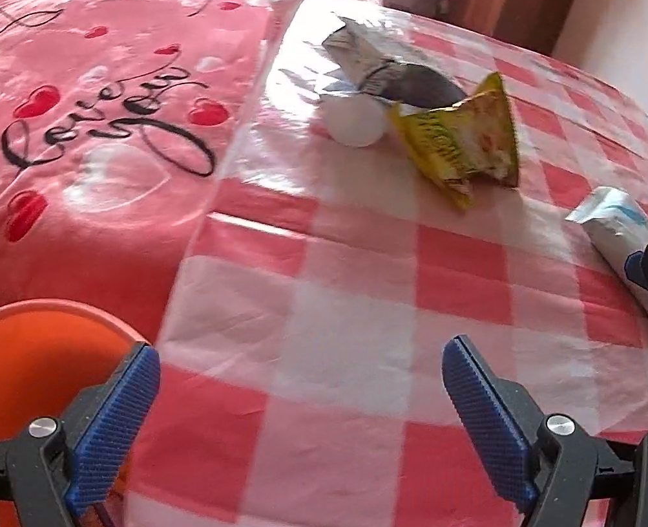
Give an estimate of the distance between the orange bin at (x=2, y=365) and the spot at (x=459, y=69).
19.6 inches
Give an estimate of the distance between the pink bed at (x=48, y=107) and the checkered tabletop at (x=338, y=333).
19.6 inches
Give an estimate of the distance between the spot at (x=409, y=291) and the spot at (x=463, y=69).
11.9 inches
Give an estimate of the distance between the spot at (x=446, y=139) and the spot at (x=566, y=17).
67.1 inches
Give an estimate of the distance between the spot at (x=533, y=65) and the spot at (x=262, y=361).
20.6 inches
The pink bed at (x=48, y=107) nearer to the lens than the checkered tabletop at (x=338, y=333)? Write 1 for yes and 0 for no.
0
